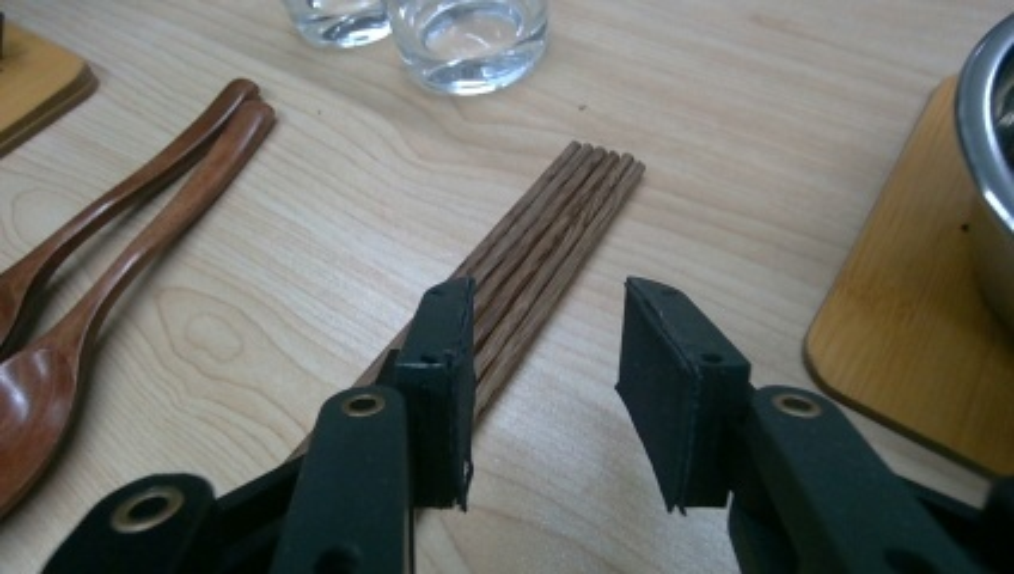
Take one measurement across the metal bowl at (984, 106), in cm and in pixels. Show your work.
Real size ≈ 6.4 cm
Edges: (985, 37), (985, 300)
Size in pixels = 300 - 37 = 263 px
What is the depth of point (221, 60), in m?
0.248
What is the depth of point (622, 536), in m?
0.122
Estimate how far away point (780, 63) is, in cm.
19.9
